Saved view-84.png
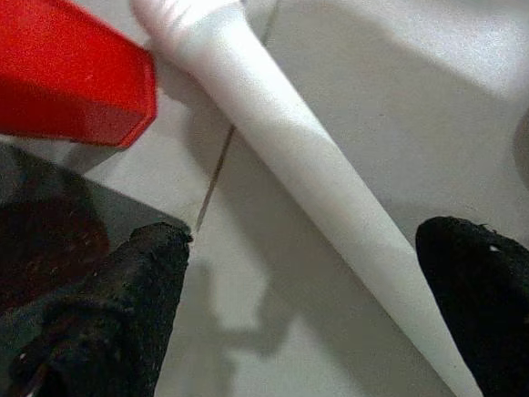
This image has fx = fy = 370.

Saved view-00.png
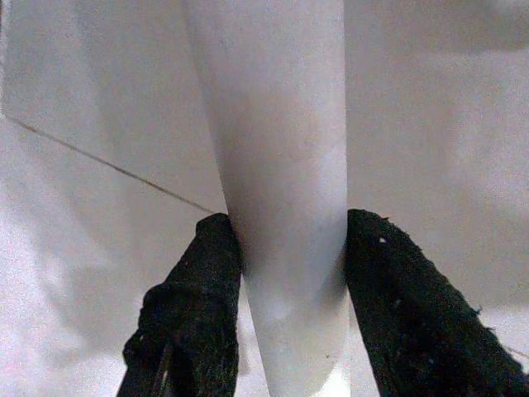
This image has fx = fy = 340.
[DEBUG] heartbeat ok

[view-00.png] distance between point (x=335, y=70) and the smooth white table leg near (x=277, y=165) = 23 mm.
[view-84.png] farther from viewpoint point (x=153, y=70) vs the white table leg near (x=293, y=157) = Point (x=153, y=70).
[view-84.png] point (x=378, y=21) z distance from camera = 250 mm.
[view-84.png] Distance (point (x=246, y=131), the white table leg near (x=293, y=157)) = 34 mm.
